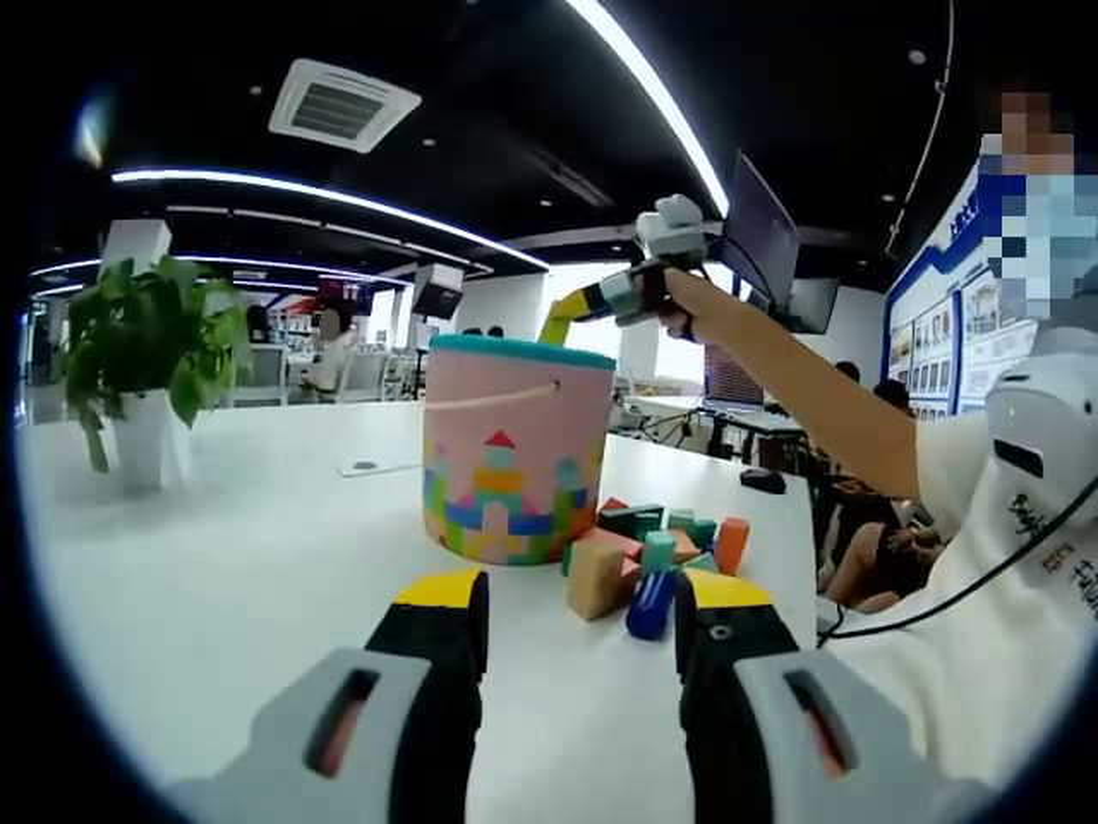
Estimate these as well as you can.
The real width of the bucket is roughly 17.0 centimetres.
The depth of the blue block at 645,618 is 22.6 centimetres.
